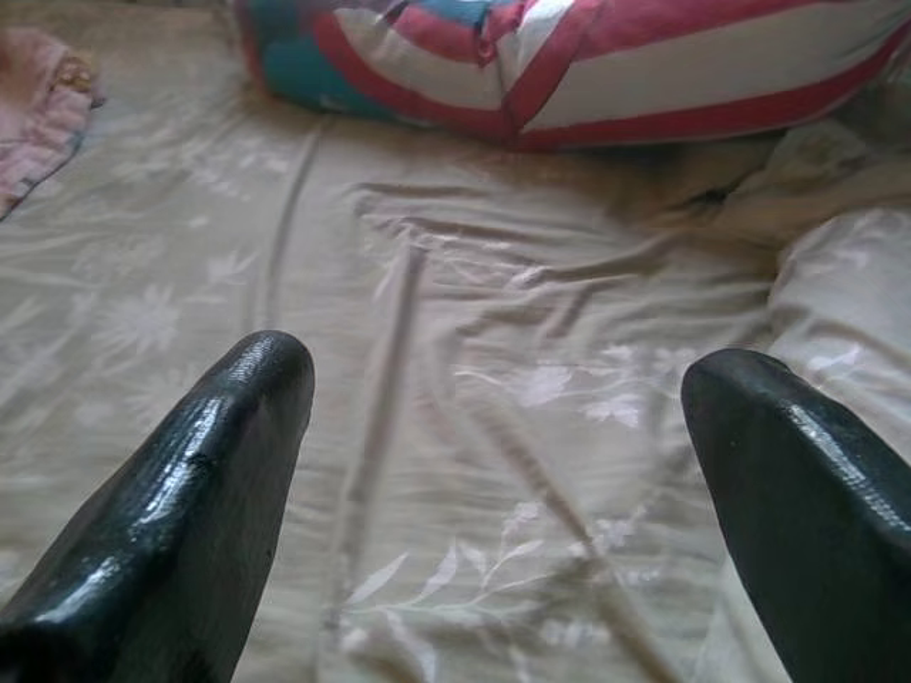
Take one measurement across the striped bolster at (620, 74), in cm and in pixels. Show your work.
Actual size: about 79.6 cm
Opposite edges: (255, 74), (878, 74)
Size in the image = 878 - 255 = 623 px
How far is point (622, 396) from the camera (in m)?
0.500
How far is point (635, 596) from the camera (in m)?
0.368
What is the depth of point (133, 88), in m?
0.892
